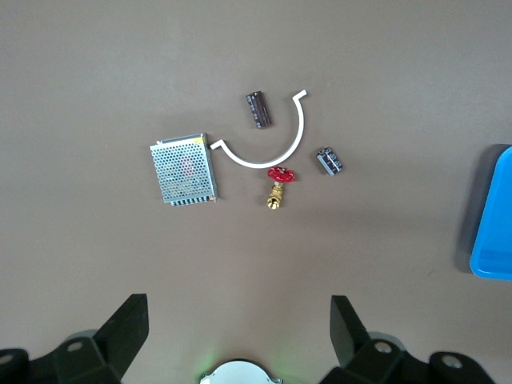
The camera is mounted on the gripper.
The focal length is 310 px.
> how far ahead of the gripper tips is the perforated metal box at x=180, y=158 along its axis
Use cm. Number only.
41.0
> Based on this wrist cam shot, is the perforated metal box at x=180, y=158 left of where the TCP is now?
Yes
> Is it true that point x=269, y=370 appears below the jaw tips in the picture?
Yes
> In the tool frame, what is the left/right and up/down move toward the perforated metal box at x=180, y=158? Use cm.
left by 13.3 / up by 9.5
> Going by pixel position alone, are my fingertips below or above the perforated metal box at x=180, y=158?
Below
